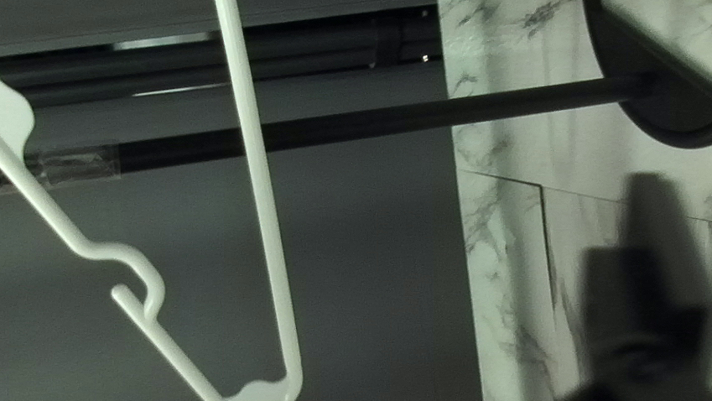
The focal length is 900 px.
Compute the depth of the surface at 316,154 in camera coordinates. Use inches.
31.6
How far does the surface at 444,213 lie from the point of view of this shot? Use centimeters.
82.6
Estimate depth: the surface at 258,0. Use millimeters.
771
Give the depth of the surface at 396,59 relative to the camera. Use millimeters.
808
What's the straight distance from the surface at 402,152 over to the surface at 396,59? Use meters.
0.081
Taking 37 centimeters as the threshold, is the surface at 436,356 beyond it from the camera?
yes
